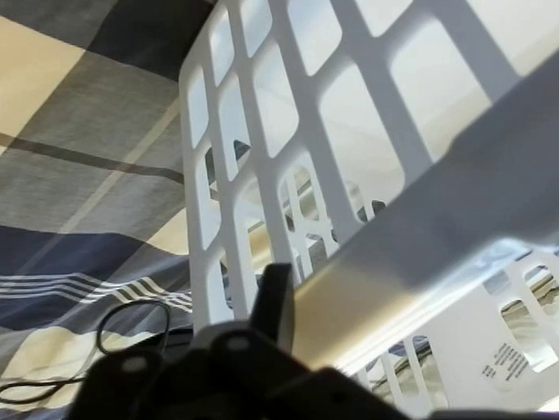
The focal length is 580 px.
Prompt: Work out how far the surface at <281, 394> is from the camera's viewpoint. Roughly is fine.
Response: 9 cm

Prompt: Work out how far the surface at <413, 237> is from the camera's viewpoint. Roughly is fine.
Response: 15 cm

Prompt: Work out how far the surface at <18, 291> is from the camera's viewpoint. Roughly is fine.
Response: 54 cm

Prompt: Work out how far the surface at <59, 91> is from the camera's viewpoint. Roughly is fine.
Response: 39 cm

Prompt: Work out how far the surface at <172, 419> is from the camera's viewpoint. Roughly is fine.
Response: 11 cm

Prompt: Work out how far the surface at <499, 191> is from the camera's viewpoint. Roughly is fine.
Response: 13 cm

